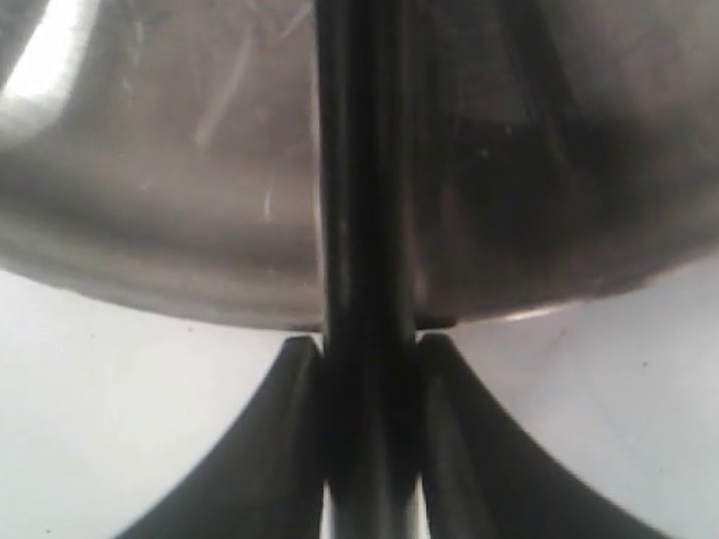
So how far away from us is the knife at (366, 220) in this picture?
It's roughly 10.9 centimeters from the lens.
